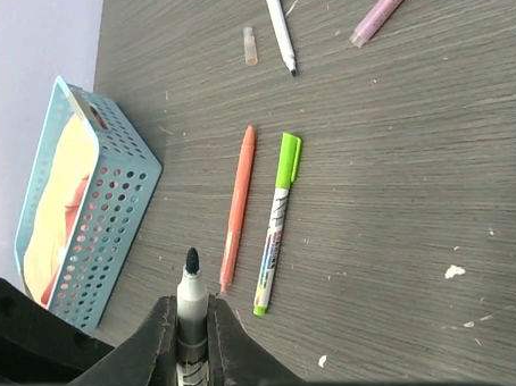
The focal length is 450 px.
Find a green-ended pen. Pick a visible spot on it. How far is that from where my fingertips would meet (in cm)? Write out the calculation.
Where the fingertips would meet: at (189, 305), depth ≈ 14.9 cm
Green-ended pen: at (286, 175), depth ≈ 33.2 cm
Forward = object depth - fingertip depth = 33.2 - 14.9 = 18.3 cm
Right of the fingertips ≈ 7.0 cm
Down from the fingertips ≈ -7.5 cm
Distance = sqrt(forward^2 + right^2 + down^2) = sqrt(18.3^2 + 7.0^2 + (-7.5)^2) = 21.0 cm
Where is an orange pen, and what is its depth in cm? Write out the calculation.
Location: (249, 141)
Opposite edges: (224, 291), (251, 125)
Apparent size = sqrt((251 - 224)^2 + (291 - 125)^2) = 168 px
Physical size ≈ 14.2 cm
Depth = focal length * physical size / apparent size = 450 * 14.2 / 168 = 38.0 cm
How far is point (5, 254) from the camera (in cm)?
72.0
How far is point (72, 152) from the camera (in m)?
0.556
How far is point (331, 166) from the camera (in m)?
0.308
